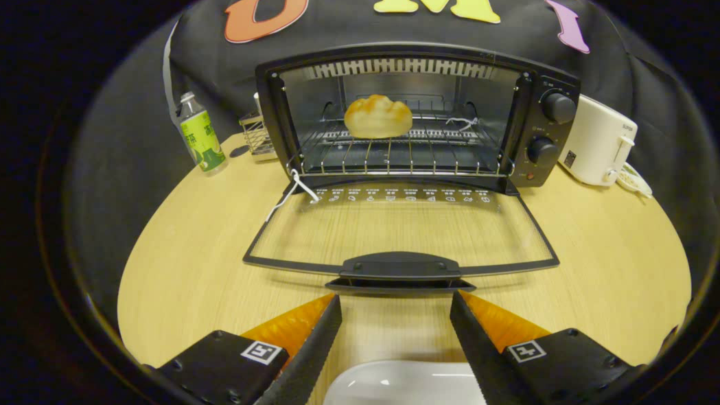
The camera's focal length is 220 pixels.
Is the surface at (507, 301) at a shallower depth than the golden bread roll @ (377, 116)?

yes

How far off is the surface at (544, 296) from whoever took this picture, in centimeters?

about 13 cm

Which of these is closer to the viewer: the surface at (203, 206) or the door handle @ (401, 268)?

the door handle @ (401, 268)

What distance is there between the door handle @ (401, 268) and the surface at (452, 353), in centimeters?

about 9 cm

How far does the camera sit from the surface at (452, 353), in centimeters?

about 12 cm

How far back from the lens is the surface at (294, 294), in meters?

about 0.18 m

